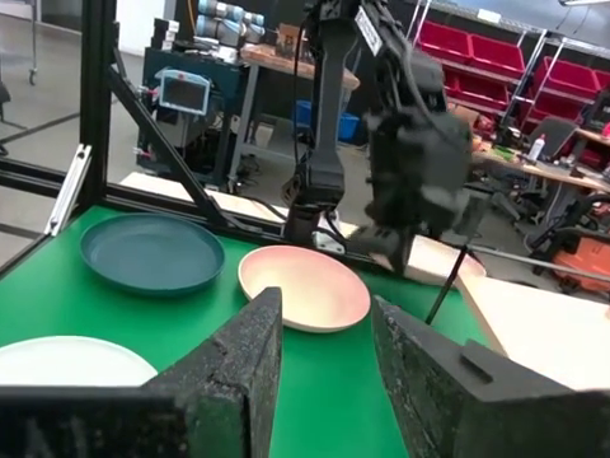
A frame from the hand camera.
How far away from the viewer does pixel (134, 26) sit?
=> roughly 407 cm
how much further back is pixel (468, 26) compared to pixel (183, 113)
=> roughly 126 cm
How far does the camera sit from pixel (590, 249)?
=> roughly 282 cm
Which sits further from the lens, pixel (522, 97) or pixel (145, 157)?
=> pixel (522, 97)
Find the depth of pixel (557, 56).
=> roughly 378 cm
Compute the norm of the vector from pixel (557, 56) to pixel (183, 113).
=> roughly 338 cm
